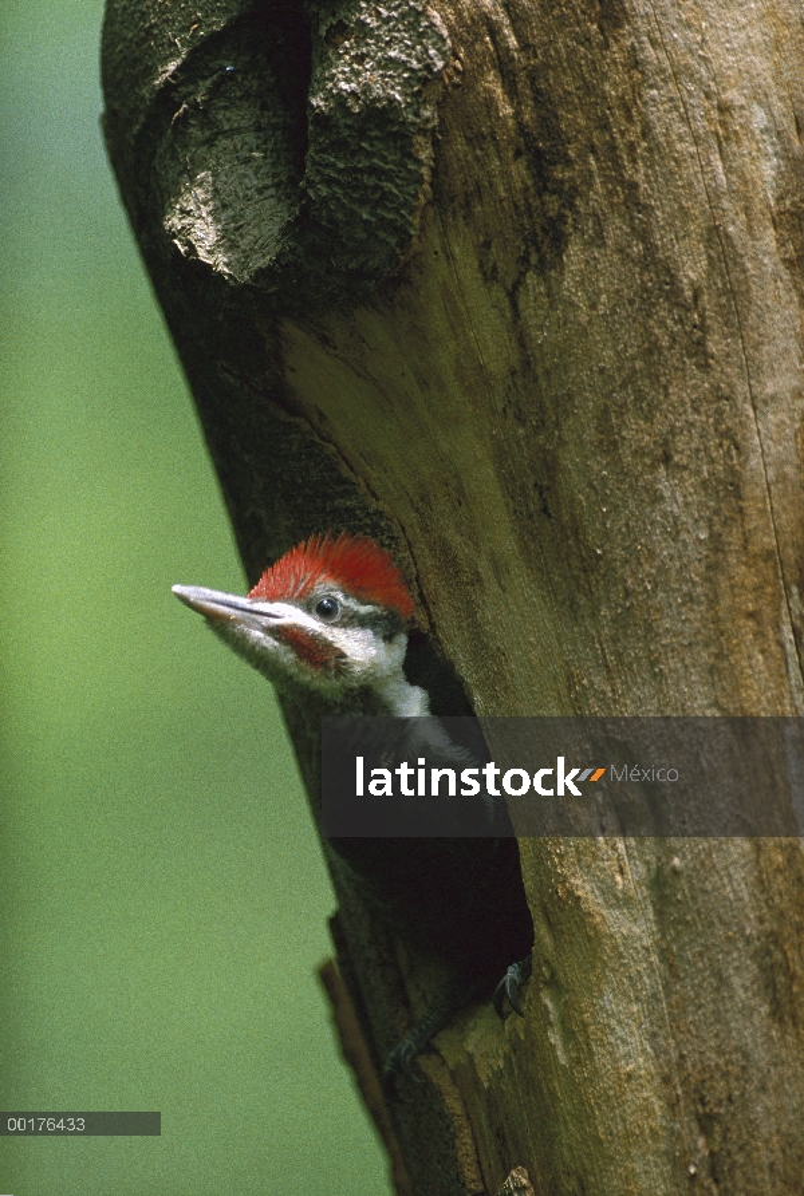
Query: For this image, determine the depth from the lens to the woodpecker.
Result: 602 mm
